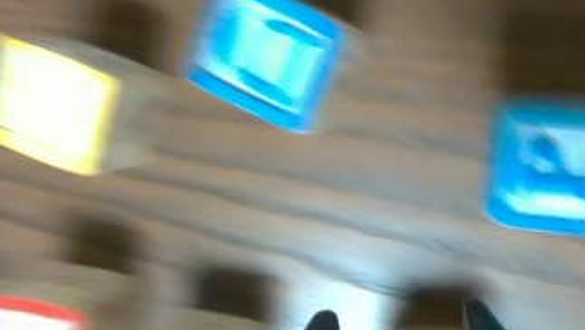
The difference in camera distance, the spot at (198,223) minus the spot at (549,263), is 1.4 inches.
The estimated depth of the spot at (395,62) from the camera is 6.7 inches.
The vector from the spot at (198,223) to the spot at (395,62) has a length of 3.2 inches.
Measured from the camera, the spot at (232,272) is 7.7 inches away.
The estimated depth of the spot at (66,200) from the camera is 8.4 inches.
As the crow flies, the spot at (395,232) to the spot at (66,200) is 4.4 inches.
The camera sees the spot at (323,283) at a depth of 7.4 inches.
The spot at (395,232) is at a depth of 7.0 inches.
